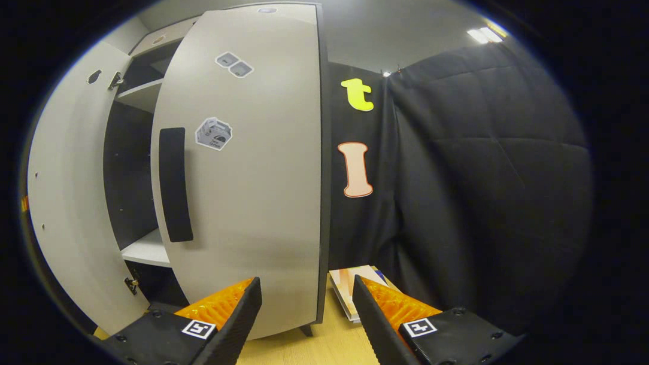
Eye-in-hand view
Can you estimate how far the spot at (384, 246) is from the spot at (393, 173) in millimeters? Number only.
Answer:
485
distance from camera to the spot at (196, 124) in millimeters? Number only.
Answer:
201
I want to know how far the spot at (393, 173) is from the camera. Measure in millimeters. Number only.
Answer:
1046
I'd like the distance from the camera to the spot at (331, 240). Measure in millimeters. Number only.
Answer:
901
